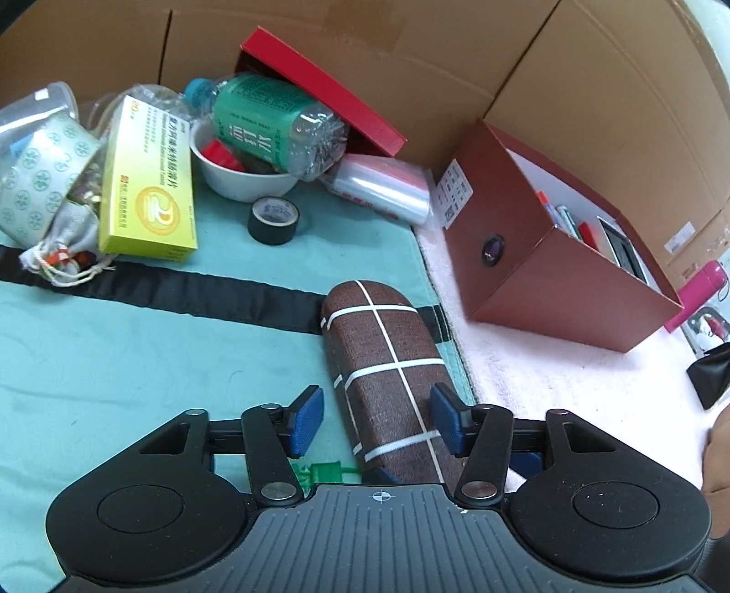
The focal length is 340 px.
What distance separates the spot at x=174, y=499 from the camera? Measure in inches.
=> About 2.0 inches.
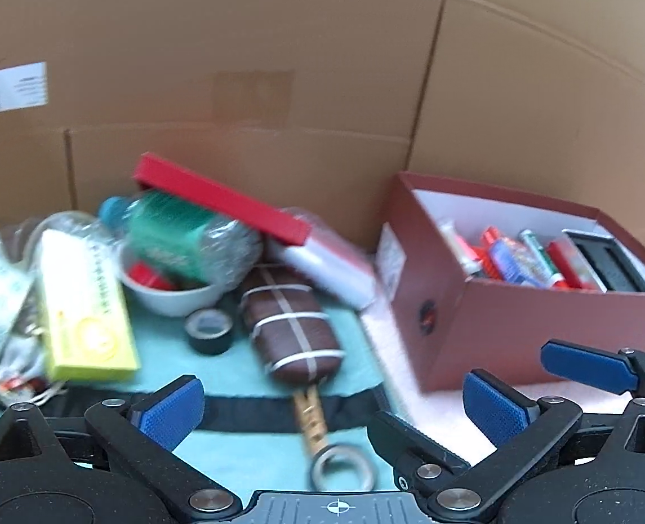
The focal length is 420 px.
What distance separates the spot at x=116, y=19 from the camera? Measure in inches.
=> About 11.2 inches.
